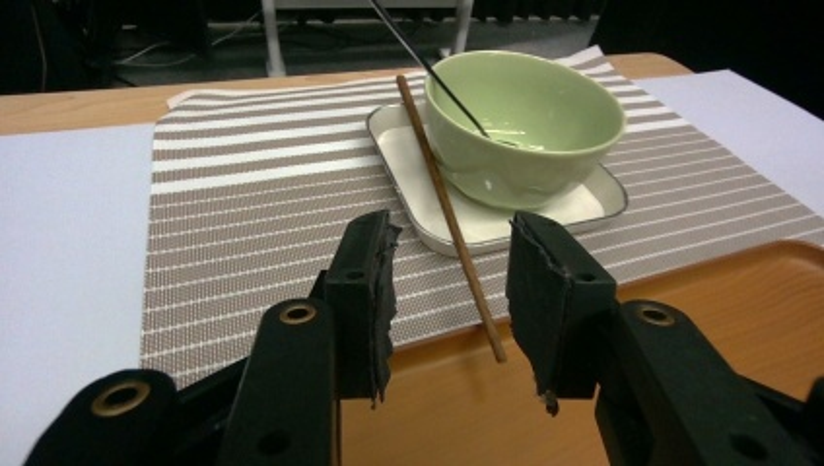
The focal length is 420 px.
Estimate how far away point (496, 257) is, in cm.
25.1
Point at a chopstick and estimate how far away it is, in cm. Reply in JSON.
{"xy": [467, 266], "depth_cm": 21.2}
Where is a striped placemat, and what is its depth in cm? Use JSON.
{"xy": [271, 173], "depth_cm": 28.3}
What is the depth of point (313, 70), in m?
1.64
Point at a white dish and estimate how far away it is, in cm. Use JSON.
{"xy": [593, 204], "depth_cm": 29.1}
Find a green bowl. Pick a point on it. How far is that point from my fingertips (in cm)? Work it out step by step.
Where the fingertips would meet: at (448, 261), depth ≈ 11.4 cm
Green bowl: at (550, 117), depth ≈ 30.0 cm
Ahead = object depth − fingertip depth = 30.0 − 11.4 = 18.6 cm
Right of the fingertips ≈ 8.9 cm
Down from the fingertips ≈ -9.0 cm
Distance = √(ahead² + right² + down²) = √(18.6² + 8.9² + (-9.0)²) = 22.5 cm
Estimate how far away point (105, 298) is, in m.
0.21
